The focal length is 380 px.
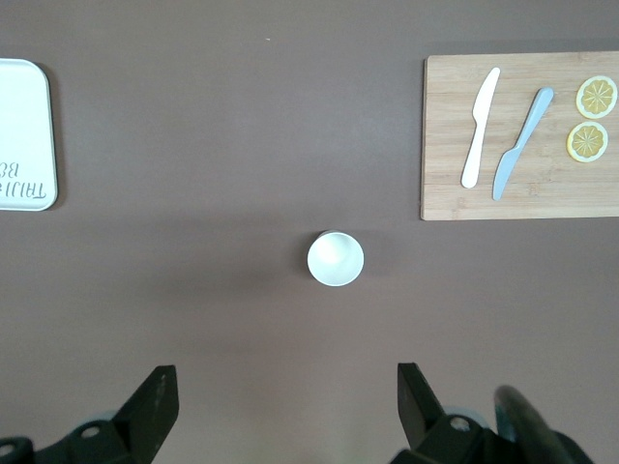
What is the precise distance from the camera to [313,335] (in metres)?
0.623

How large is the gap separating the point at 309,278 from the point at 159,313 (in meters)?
0.256

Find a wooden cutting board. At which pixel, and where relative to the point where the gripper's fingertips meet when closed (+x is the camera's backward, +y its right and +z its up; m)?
[542, 174], offset (-0.397, 0.359, 0.149)

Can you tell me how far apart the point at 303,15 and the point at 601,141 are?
18.81 inches

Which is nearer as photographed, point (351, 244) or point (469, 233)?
point (351, 244)

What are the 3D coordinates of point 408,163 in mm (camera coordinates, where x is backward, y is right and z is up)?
(-574, 149, 107)

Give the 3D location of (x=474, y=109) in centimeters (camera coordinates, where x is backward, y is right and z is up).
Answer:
(-54.4, 23.8, 18.1)

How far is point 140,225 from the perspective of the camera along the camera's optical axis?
0.589 m

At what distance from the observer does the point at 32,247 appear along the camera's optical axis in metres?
0.594

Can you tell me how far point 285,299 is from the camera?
0.611m

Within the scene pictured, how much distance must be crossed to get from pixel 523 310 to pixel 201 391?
0.559 m

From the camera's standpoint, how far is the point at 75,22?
537 mm

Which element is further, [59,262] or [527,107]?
[59,262]

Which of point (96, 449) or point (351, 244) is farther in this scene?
point (351, 244)

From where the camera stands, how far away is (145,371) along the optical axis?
63.2 centimetres

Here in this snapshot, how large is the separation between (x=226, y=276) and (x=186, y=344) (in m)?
0.138

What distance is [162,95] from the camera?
21.83 inches

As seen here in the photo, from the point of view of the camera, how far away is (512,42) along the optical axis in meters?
0.543
